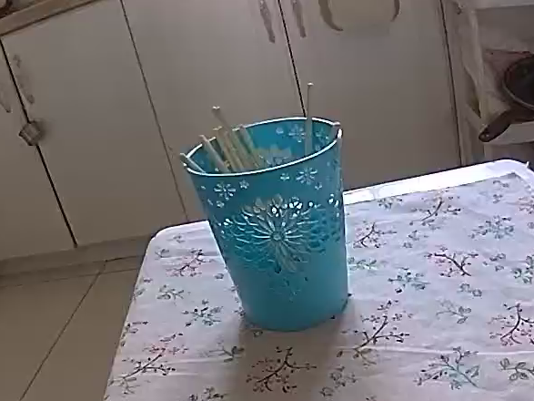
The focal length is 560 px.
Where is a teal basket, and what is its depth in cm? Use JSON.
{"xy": [276, 222], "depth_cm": 43.7}
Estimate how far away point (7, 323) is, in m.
1.510
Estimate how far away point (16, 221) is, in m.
1.627
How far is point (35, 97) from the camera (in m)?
1.401
